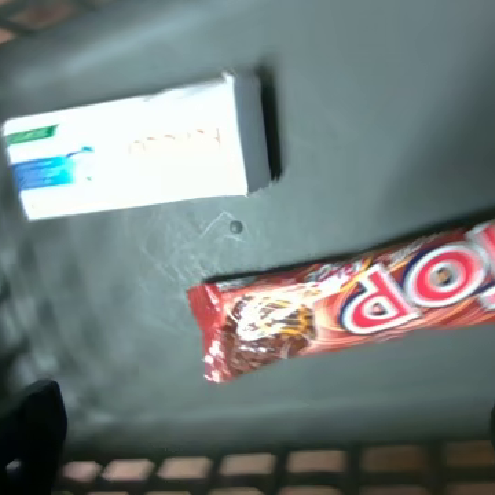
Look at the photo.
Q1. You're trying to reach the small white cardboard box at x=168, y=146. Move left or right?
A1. Left

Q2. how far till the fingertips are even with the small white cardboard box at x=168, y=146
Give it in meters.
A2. 0.120 meters

